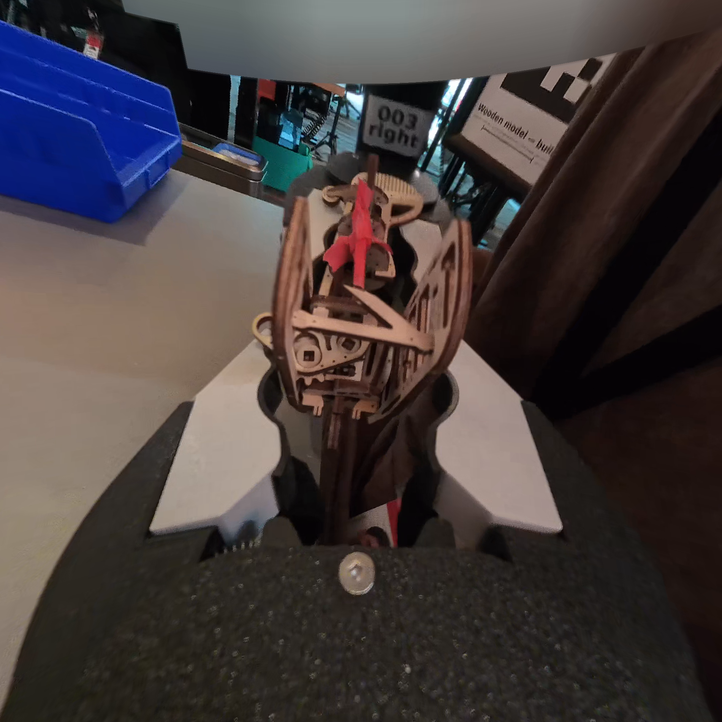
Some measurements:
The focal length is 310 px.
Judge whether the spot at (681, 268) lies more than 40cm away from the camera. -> no
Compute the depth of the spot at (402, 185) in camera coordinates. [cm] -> about 19.1cm
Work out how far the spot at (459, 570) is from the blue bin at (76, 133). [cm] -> about 42.4cm
